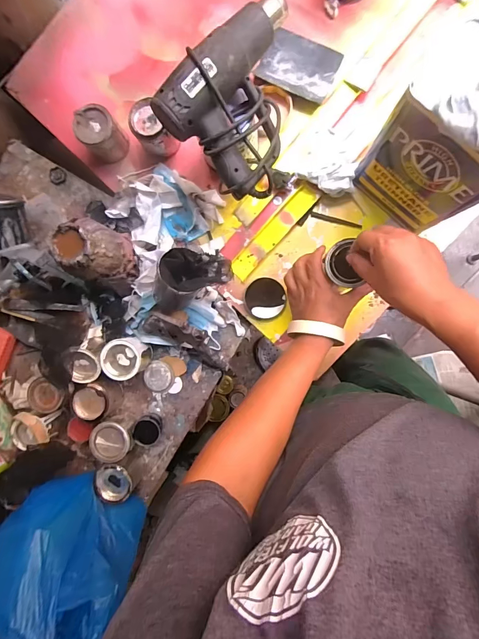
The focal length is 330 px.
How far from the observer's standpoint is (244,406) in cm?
41.0

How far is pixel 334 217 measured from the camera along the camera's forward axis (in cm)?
61.1

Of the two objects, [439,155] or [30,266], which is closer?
[439,155]

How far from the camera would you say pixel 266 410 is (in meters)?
0.404

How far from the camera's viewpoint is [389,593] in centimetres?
20.2

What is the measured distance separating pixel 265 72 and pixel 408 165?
0.338m

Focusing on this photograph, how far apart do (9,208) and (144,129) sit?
0.259 metres

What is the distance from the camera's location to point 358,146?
0.581 meters

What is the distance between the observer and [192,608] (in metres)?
0.223

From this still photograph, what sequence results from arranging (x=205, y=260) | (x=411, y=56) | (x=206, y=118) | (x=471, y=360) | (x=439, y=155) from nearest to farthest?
(x=471, y=360)
(x=439, y=155)
(x=206, y=118)
(x=205, y=260)
(x=411, y=56)

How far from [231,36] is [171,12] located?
319 mm

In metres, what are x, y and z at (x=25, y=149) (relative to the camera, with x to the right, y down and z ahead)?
(-0.422, -0.336, 0.655)

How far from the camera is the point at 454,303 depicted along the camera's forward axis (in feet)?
1.148

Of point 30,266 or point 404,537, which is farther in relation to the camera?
point 30,266

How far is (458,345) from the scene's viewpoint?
0.344 m

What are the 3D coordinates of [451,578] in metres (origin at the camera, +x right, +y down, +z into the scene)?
(0.133, 0.162, 0.208)

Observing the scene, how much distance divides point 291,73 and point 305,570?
0.728 m

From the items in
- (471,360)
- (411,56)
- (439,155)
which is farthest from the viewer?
(411,56)

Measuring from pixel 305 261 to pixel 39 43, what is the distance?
0.657m

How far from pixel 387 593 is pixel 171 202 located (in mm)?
609

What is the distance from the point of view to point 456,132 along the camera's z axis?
34.4cm

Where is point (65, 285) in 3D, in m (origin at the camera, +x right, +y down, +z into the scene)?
(-0.326, -0.065, 0.624)

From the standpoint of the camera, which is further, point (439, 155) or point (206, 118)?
point (206, 118)
